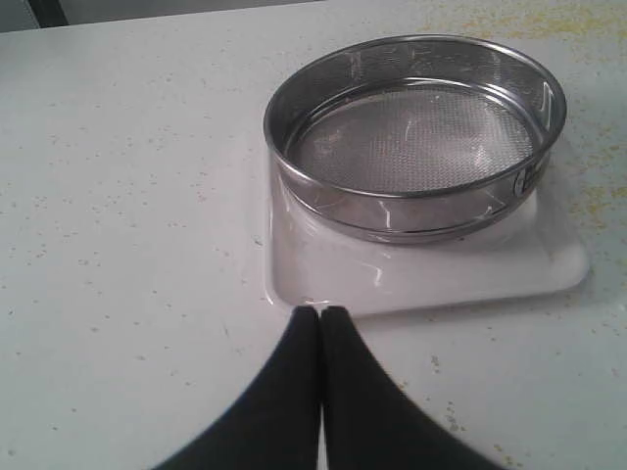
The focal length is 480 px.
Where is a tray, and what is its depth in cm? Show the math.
Position in the image: (421, 278)
Edges: (268, 236), (587, 259)
Span in pixels = sqrt((587 - 268)^2 + (259 - 236)^2) = 320 px
Physical span: about 20.1 cm
Distance from the camera = focal length * physical span / span in pixels = 480 * 20.1 / 320 = 30.1 cm
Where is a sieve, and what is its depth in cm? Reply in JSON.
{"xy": [415, 136], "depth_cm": 39.7}
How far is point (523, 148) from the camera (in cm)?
36.2
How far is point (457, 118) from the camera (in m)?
0.408
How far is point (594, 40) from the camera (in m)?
0.513
